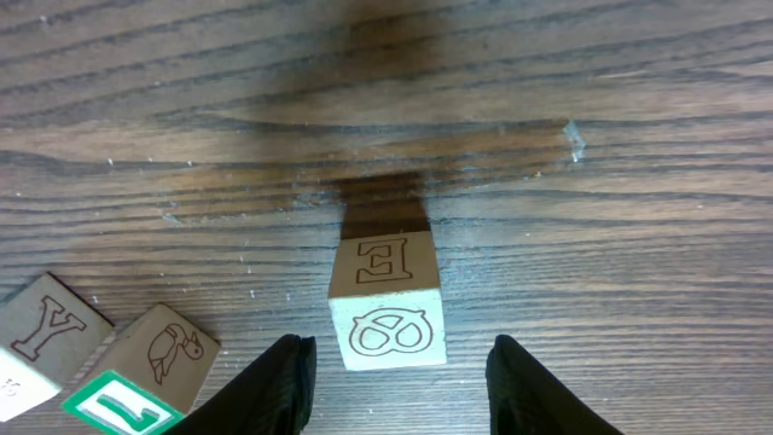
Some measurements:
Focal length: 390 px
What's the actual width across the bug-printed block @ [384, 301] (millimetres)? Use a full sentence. The bug-printed block @ [384, 301] measures 29 mm across.
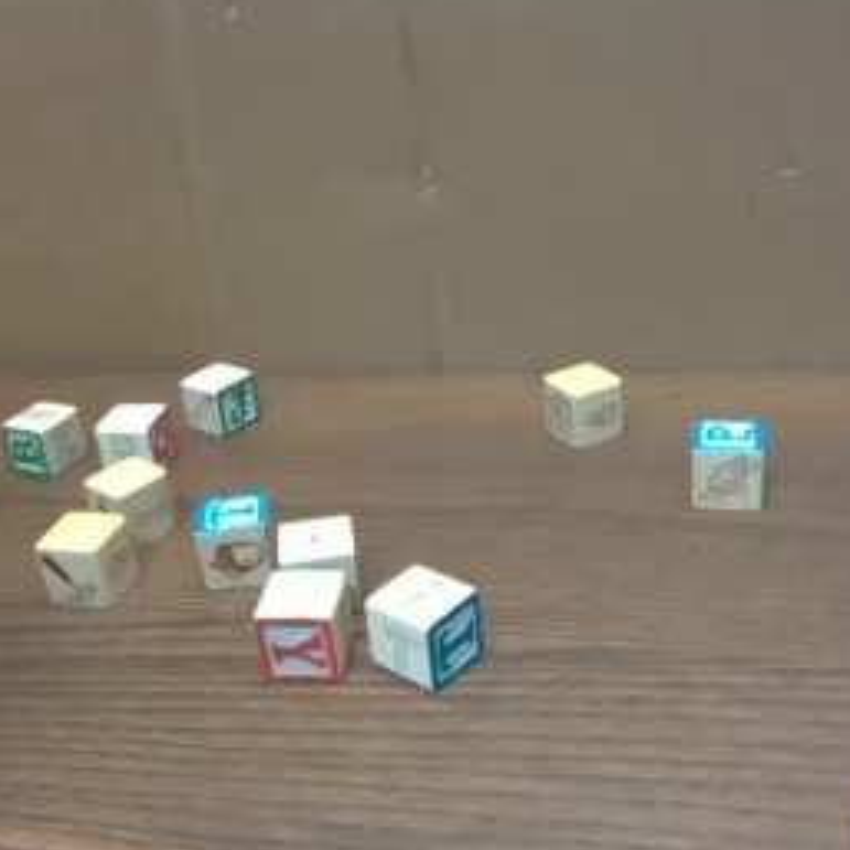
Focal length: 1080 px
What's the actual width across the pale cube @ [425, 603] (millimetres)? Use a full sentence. The pale cube @ [425, 603] measures 41 mm across.
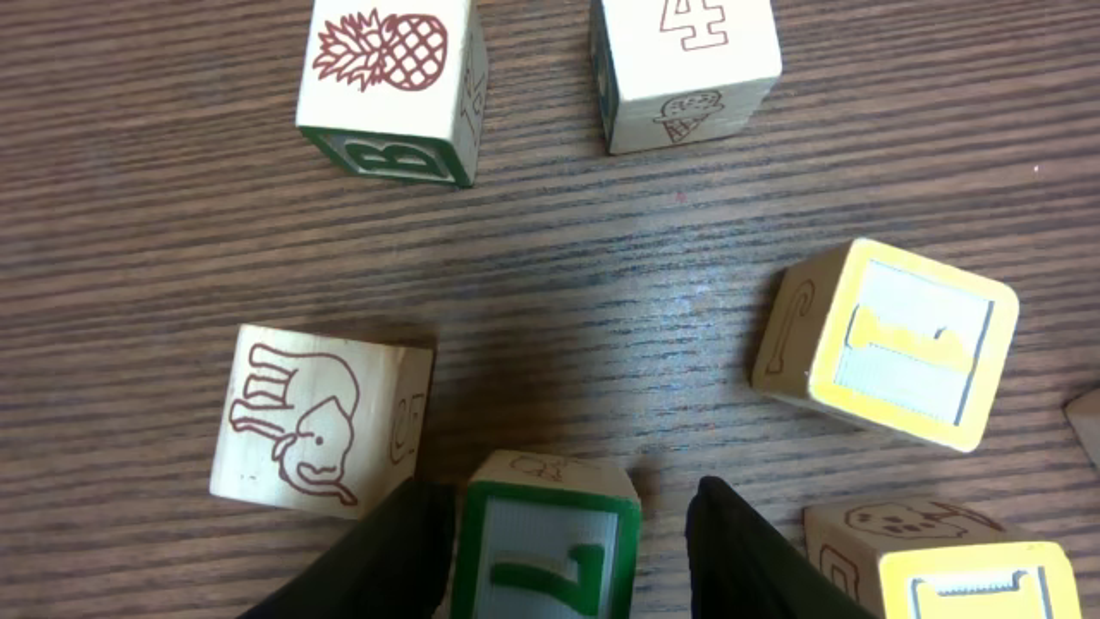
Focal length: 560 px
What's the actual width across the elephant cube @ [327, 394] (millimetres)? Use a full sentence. The elephant cube @ [327, 394] measures 36 mm across.
